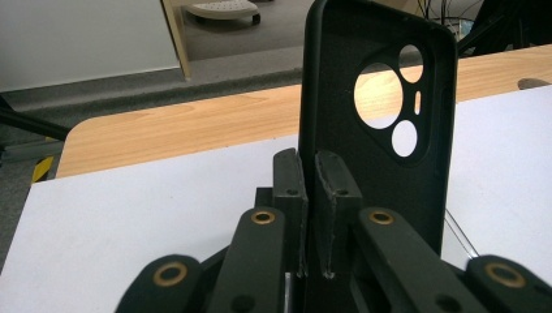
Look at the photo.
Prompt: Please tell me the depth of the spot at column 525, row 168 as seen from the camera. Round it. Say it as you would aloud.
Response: Ten inches.

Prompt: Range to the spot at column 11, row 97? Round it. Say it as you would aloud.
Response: Forty-six inches.

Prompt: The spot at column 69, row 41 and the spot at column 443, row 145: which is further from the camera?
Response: The spot at column 69, row 41.

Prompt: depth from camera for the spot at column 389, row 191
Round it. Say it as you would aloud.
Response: Seven inches.

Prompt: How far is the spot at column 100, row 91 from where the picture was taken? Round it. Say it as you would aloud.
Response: Forty-nine inches.

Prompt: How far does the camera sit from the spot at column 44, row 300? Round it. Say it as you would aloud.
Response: Seven inches.

